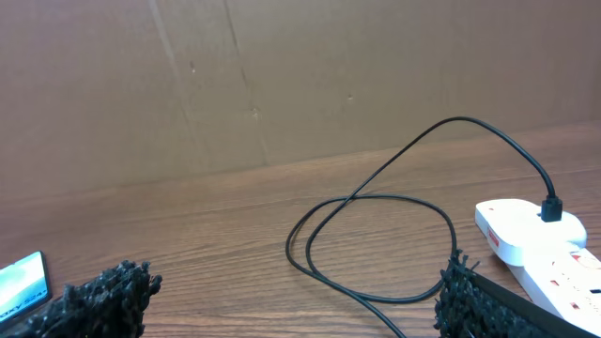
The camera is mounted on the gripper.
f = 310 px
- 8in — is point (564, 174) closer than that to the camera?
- no
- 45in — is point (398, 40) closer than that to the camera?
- yes
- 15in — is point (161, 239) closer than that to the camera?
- no
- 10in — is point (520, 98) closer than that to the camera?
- no
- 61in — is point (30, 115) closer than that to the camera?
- yes
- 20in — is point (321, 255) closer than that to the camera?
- yes
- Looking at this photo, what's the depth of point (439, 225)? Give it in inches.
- Point (439, 225) is at a depth of 15in.
